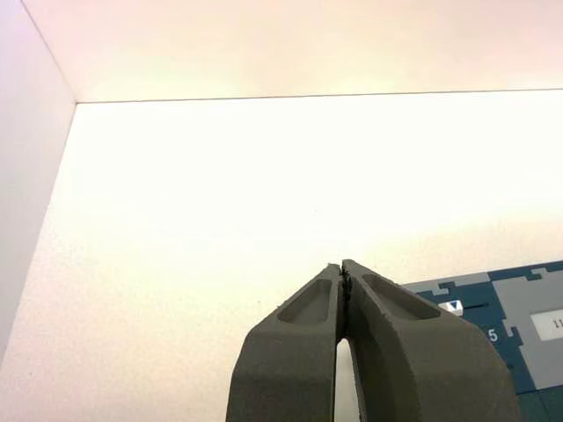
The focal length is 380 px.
The additional distance from the camera to the spot at (507, 120), beyond the spot at (54, 395), is 18.1 centimetres.
